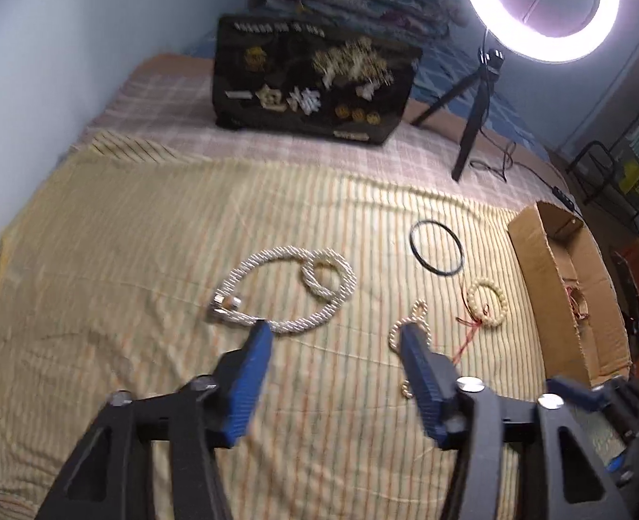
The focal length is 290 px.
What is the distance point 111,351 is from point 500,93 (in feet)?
4.313

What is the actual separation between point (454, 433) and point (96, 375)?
9.32 inches

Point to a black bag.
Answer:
[313,78]

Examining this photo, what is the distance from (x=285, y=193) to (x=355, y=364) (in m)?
0.176

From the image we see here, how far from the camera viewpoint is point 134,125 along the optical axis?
296 mm

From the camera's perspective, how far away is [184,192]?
0.259m

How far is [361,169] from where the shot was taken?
33.8 centimetres

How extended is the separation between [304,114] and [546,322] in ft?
1.255

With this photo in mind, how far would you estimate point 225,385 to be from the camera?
3.08 inches

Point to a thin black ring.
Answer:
(436, 248)

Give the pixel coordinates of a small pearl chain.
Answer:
(395,336)

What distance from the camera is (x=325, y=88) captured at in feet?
0.976

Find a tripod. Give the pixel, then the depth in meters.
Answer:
(470,125), 0.344 meters

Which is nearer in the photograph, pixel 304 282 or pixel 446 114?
pixel 304 282

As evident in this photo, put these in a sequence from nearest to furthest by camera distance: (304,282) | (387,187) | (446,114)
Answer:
1. (304,282)
2. (387,187)
3. (446,114)

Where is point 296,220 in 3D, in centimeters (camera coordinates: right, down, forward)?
(-2.2, -3.8, 27.5)

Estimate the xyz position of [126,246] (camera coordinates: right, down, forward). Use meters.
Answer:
(-0.172, -0.011, 0.218)

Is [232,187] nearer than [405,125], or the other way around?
[232,187]

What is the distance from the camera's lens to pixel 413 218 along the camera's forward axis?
1.021 feet

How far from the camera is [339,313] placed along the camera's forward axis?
0.788ft

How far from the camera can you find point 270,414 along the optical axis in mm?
188

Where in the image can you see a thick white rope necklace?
(285, 286)

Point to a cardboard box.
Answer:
[564, 281]
